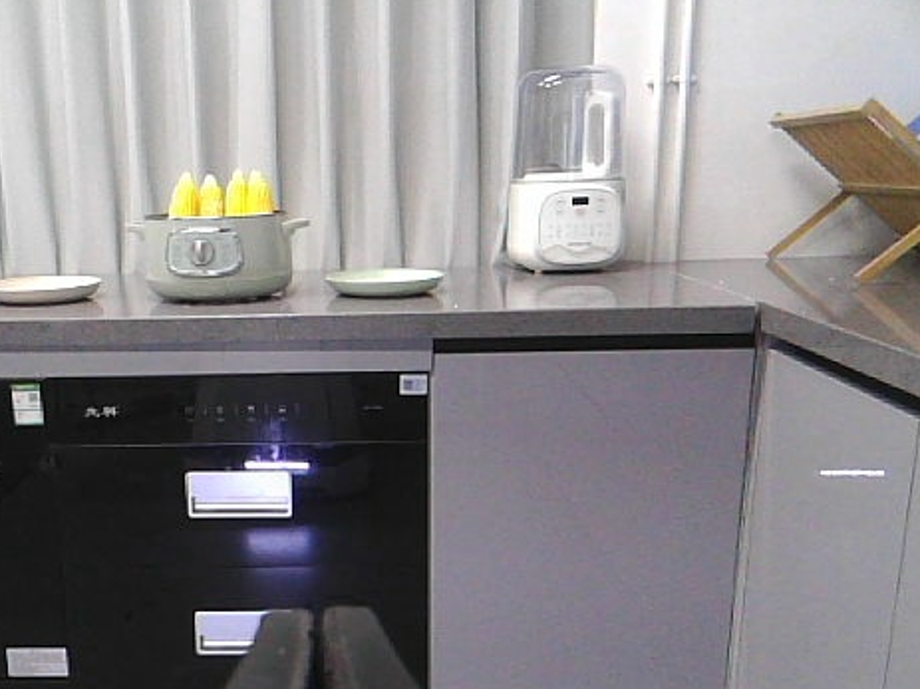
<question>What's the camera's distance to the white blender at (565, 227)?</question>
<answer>177.7 centimeters</answer>
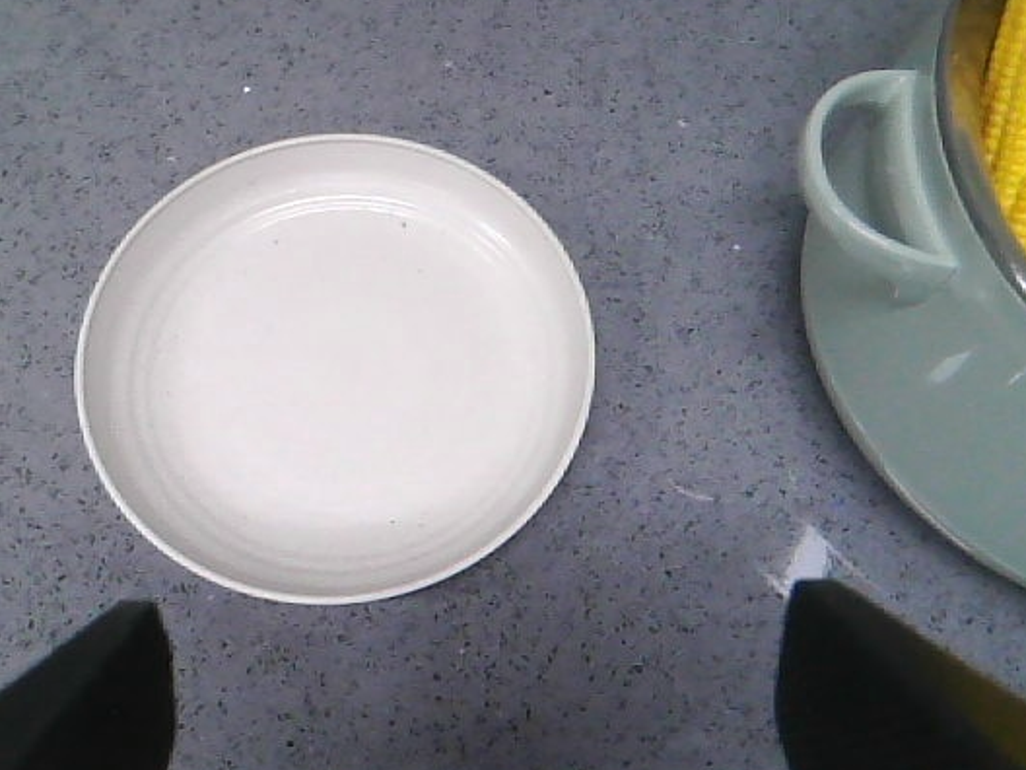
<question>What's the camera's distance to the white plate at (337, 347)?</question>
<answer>38.6 centimeters</answer>
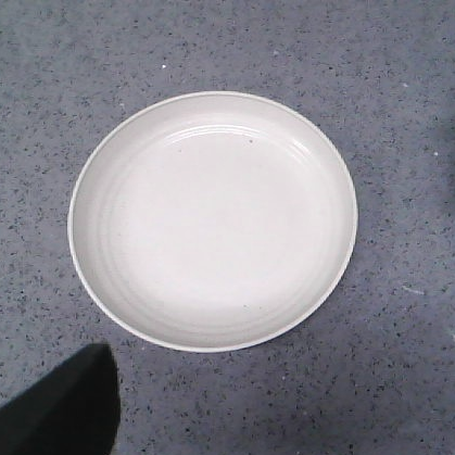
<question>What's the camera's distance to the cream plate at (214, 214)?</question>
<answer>38.7 centimeters</answer>
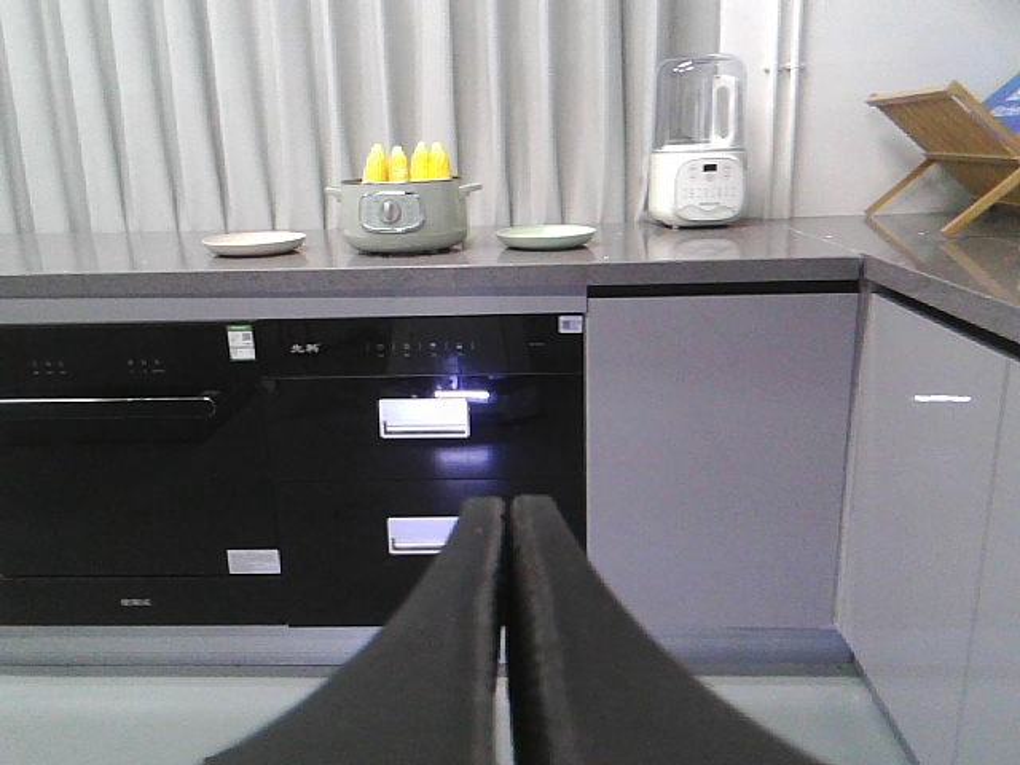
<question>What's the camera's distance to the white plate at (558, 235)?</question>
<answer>156.2 centimeters</answer>
